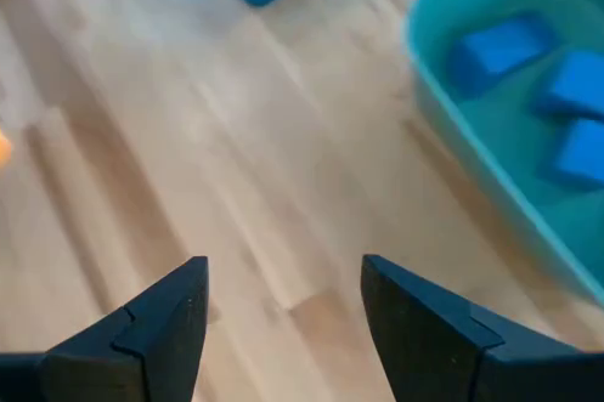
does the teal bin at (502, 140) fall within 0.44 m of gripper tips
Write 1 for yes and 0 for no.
1
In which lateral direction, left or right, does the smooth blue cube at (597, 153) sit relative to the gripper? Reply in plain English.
The smooth blue cube at (597, 153) lies to the gripper's right.
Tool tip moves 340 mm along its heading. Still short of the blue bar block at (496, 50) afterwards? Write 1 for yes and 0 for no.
0
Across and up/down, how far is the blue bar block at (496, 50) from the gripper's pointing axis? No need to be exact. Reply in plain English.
The alignment correction needed for the blue bar block at (496, 50) in the end effector's frame is 0.14 m right and 0.06 m up.
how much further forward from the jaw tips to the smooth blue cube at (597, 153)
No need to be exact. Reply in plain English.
Along where the gripper points, the separation between its tips and the smooth blue cube at (597, 153) is 0.11 m.
